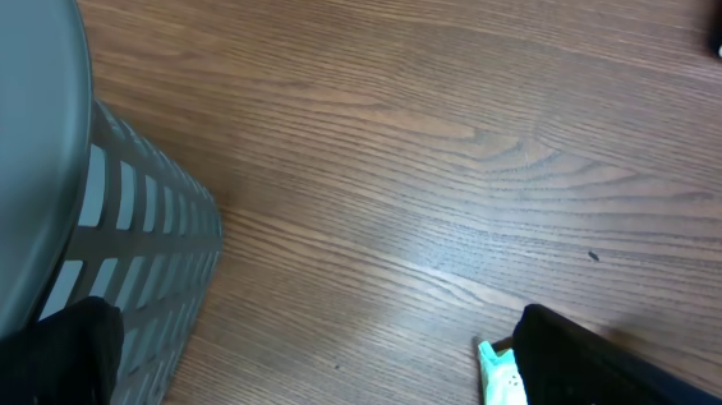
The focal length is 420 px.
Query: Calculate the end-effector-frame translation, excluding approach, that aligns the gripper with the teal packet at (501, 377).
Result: Right by 0.136 metres, down by 0.190 metres.
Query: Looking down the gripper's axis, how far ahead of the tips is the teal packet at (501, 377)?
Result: Approx. 0.134 metres.
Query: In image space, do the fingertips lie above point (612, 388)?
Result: Yes.
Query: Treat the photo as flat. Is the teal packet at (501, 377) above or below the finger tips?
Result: Below.
